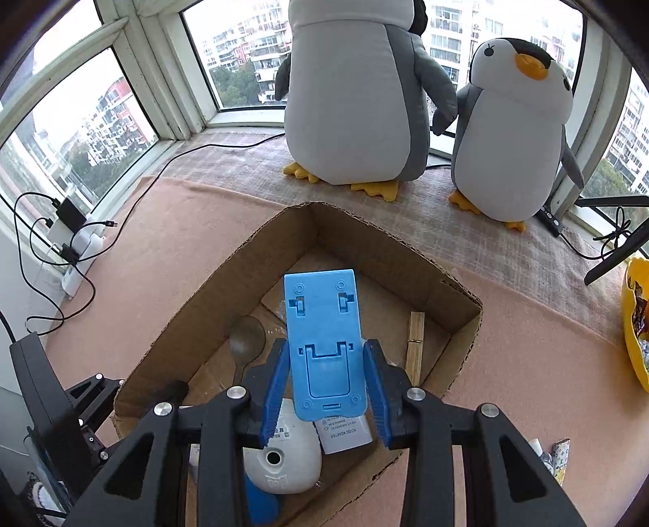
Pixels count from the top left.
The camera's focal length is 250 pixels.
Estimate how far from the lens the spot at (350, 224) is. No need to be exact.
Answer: 7 in.
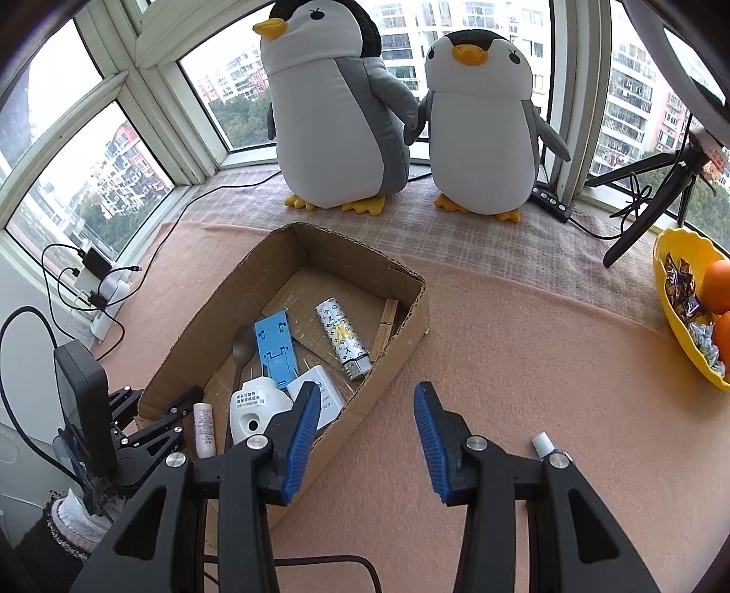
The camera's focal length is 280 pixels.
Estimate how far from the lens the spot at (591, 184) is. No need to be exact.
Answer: 10 in.
